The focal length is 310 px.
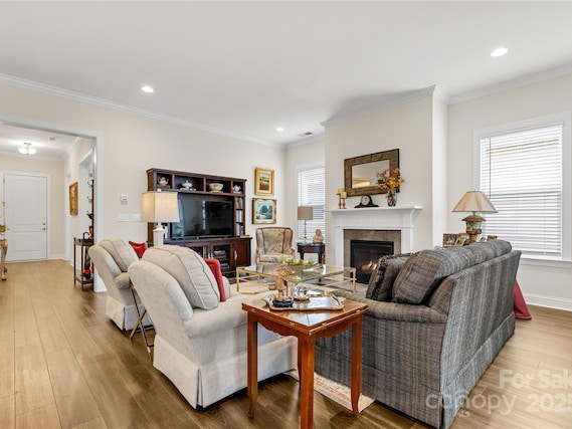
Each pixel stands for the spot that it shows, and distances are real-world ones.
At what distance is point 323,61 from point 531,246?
135 inches

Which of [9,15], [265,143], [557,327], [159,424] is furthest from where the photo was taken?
[265,143]

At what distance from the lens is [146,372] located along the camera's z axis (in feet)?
7.24

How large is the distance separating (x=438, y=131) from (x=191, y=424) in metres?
4.45

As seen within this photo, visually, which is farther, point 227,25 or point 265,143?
point 265,143

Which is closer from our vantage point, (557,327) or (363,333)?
(363,333)

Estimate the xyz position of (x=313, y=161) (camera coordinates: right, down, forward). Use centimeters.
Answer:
(58, -115, 667)

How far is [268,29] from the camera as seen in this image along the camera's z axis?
2.91 m

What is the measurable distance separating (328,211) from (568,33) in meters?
3.50

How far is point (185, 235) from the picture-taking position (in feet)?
17.7

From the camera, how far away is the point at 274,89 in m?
4.25

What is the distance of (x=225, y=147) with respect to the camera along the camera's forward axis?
6107 millimetres

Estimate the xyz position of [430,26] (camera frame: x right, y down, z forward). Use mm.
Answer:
(1342, -1745, 2882)

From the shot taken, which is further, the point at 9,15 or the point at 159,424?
the point at 9,15

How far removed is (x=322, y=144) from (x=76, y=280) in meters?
5.21

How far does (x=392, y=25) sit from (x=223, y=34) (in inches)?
62.7

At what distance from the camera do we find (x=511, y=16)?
2761 millimetres

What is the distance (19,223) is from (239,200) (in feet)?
19.7

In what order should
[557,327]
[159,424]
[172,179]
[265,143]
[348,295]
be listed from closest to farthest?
1. [159,424]
2. [348,295]
3. [557,327]
4. [172,179]
5. [265,143]

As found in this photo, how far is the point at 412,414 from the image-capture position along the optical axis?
169cm

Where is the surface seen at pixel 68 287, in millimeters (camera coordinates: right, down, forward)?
(-3439, 1162, 4827)

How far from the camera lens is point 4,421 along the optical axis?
1.66 m

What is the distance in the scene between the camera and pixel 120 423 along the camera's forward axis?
5.42ft
